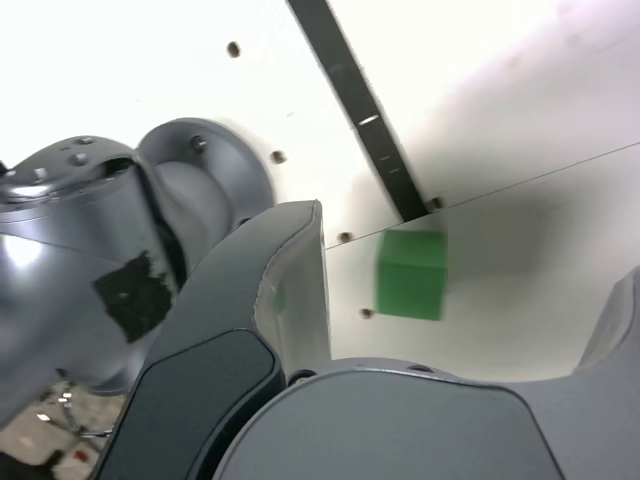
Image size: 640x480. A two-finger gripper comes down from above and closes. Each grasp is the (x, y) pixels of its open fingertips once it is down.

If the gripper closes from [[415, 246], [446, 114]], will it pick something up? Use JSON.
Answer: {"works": false, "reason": "finger_hits_object"}

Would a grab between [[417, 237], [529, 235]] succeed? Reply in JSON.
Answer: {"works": false, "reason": "finger_hits_object"}

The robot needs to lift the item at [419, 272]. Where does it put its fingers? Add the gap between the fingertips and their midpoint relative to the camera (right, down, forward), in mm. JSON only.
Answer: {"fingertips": [[364, 259], [463, 268]], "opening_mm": 62, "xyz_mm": [62, 15, 253]}

